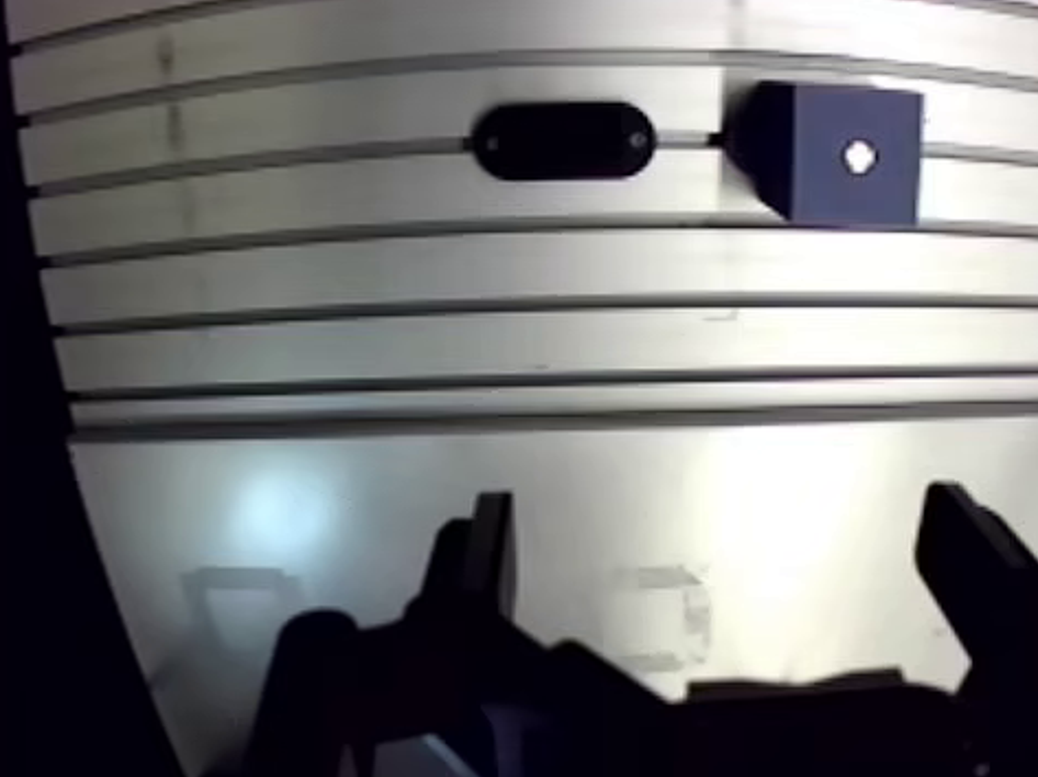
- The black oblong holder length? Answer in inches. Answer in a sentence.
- The length of the black oblong holder is about 4 inches.
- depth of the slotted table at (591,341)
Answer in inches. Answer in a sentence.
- Seen from the camera, the slotted table lies at a depth of 21 inches.
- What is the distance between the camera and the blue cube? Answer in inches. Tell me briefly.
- The depth of the blue cube is 16 inches.
